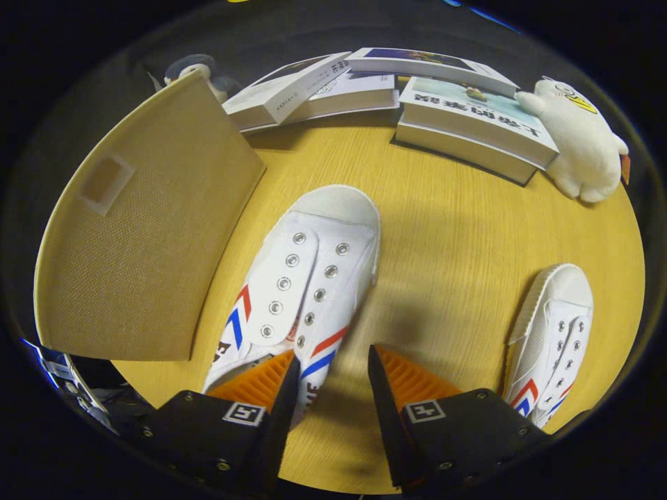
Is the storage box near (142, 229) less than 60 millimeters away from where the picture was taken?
no
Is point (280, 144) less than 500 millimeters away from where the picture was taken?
yes
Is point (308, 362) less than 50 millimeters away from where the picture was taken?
no
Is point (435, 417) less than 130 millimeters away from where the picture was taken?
yes
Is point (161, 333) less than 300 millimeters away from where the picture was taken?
yes
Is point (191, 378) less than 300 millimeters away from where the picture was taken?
yes
